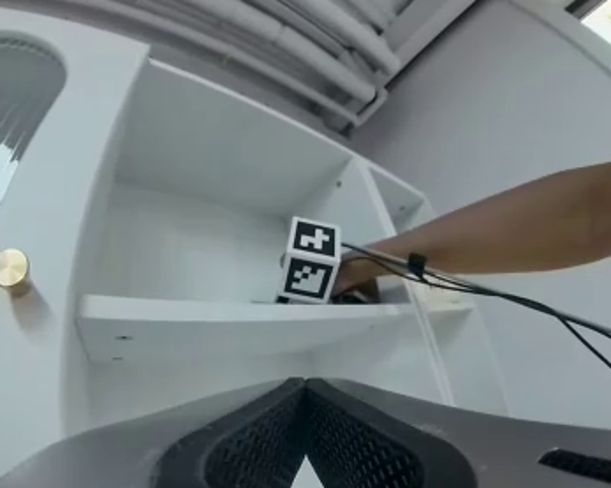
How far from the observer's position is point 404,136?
3.823 ft

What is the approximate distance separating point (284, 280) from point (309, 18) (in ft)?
4.335

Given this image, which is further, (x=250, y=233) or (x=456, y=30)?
(x=456, y=30)

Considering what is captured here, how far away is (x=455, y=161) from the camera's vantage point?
966mm

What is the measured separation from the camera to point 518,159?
2.555 ft

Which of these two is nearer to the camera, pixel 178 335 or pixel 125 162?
pixel 178 335

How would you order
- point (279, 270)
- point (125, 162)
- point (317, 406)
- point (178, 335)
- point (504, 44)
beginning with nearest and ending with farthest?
point (317, 406) < point (178, 335) < point (125, 162) < point (279, 270) < point (504, 44)

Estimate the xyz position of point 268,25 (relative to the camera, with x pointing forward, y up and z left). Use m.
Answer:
(0.722, 0.714, 0.114)

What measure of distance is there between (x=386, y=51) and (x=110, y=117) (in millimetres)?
1061

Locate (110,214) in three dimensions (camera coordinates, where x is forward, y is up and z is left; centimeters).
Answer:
(38.9, 5.2, 33.2)

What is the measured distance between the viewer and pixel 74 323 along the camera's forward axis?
0.408ft

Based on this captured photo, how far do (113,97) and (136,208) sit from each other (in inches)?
10.90

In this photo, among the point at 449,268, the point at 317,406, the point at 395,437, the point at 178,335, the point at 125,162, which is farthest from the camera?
the point at 125,162

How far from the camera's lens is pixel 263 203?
1.910 feet

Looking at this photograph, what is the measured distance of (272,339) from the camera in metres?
0.291

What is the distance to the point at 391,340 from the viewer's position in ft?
1.263

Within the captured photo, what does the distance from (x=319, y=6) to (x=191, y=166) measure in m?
0.727

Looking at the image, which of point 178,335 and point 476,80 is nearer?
point 178,335

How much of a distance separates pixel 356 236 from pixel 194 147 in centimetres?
32.2

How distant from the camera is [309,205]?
1.957ft

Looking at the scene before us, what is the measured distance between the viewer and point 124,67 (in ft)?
0.712

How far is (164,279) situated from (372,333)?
353 mm

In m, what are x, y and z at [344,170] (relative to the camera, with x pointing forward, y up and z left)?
(0.528, 0.150, -0.079)
